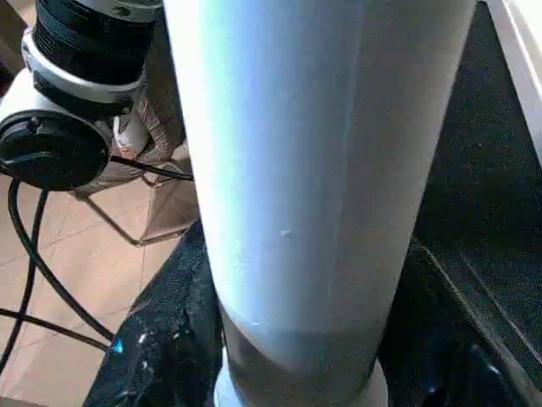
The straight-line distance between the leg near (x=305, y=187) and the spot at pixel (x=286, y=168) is 0.4 cm.
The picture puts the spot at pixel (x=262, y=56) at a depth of 3.9 cm.
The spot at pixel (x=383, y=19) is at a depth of 3.7 cm.
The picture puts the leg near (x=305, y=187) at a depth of 4.8 cm.
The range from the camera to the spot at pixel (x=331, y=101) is 4.1 cm.
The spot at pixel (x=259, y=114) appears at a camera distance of 4.3 cm.
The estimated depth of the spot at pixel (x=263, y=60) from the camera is 4.0 cm.
